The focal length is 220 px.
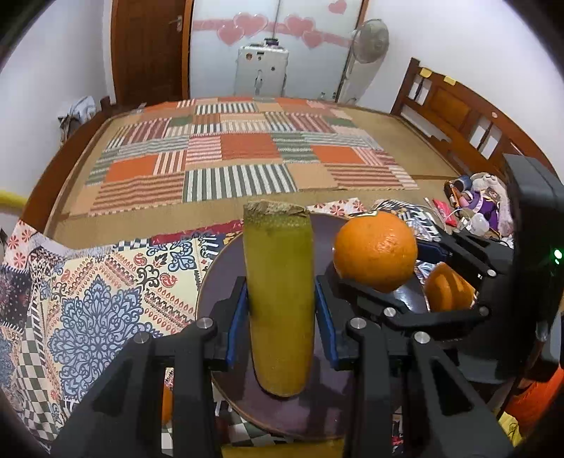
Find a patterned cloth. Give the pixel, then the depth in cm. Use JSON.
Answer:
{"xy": [105, 282], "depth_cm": 15.4}

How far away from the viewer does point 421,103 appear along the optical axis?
3.514 feet

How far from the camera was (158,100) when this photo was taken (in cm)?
182.4

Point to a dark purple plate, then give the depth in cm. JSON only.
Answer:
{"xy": [218, 267], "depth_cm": 16.2}

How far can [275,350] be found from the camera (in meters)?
0.098

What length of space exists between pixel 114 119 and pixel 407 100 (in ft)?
6.047

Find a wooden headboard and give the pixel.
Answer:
(454, 116)

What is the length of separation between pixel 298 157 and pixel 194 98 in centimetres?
151.1

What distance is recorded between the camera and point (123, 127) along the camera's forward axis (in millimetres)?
688

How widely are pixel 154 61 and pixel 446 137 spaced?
2.674m

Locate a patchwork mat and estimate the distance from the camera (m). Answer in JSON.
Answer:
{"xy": [243, 158], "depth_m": 0.610}

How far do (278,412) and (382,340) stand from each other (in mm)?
96

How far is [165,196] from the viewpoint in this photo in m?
0.475

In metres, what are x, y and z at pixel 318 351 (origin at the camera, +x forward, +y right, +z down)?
(0.142, 0.027, 0.094)

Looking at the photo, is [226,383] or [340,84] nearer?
[226,383]

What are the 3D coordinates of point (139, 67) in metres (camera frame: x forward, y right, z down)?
(1.426, -1.519, -1.692)

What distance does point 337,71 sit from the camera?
164.3 cm

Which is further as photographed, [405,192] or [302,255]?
[405,192]

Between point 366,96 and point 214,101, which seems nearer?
point 214,101

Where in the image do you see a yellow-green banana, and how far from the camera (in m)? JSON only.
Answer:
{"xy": [278, 299], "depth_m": 0.090}

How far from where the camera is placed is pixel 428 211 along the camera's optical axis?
0.599 metres

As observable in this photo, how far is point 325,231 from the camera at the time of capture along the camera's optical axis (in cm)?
20.4
